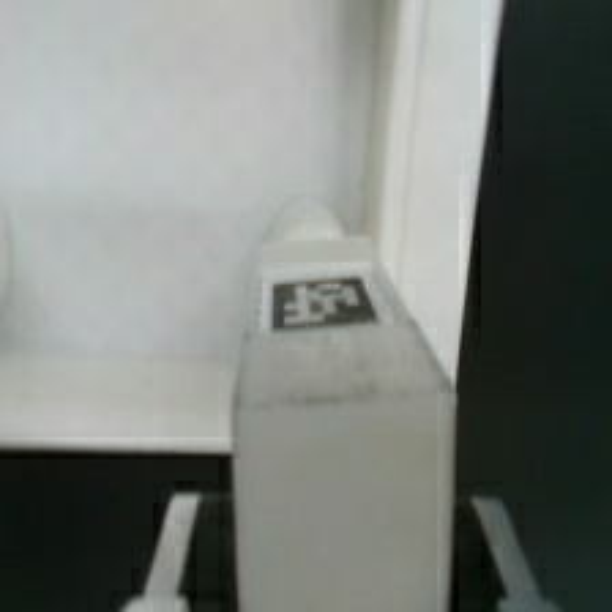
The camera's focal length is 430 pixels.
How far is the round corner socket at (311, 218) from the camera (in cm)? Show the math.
True span: about 2.0 cm
Opposite edges: (273, 221), (333, 217)
Span in the image = sqrt((333 - 273)^2 + (221 - 217)^2) = 60 px
Depth = focal length * true span / span in the image = 430 * 2.0 / 60 = 14.3 cm
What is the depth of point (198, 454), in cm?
16.5
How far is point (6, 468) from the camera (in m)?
0.16
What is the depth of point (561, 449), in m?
0.18
